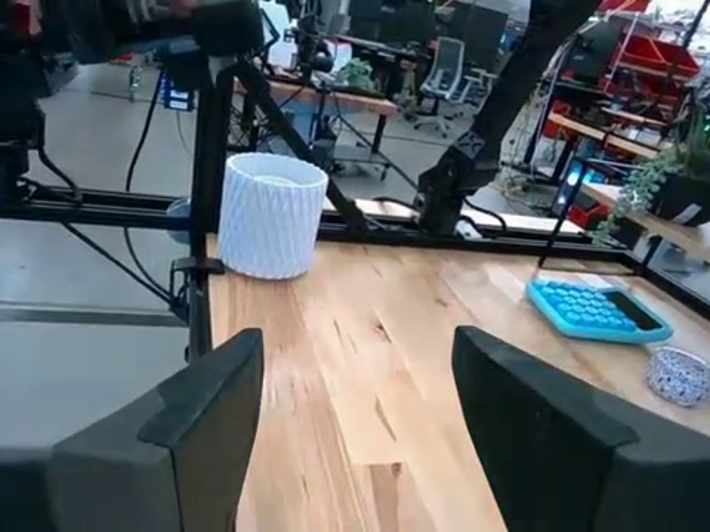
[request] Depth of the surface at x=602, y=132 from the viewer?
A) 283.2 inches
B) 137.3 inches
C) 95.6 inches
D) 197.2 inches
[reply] B)
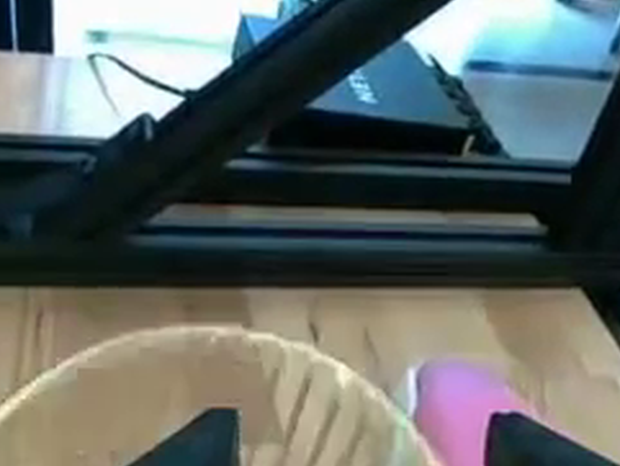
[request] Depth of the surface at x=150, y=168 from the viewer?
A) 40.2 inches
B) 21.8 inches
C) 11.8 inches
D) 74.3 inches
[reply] C)
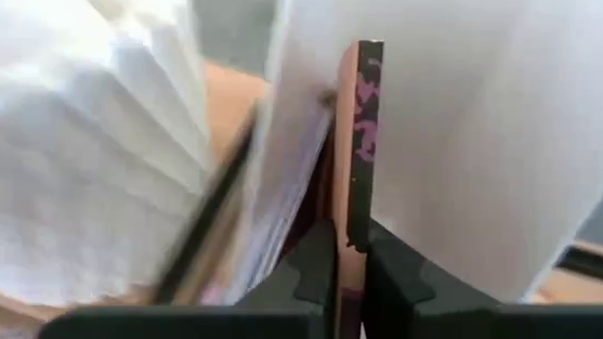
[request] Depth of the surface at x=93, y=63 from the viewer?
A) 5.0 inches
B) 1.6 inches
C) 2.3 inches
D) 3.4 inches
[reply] D)
